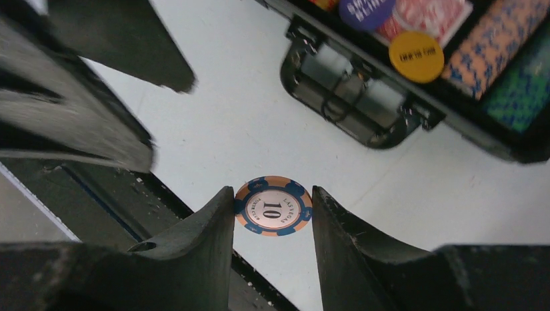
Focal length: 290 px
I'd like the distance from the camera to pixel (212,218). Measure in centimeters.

9.7 cm

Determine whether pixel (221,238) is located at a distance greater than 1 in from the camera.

Yes

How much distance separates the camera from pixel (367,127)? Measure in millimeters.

273 mm

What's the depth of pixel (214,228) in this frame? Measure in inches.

3.6 in

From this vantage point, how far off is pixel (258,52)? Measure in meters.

0.302 m

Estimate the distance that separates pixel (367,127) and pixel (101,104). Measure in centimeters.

23.2 cm

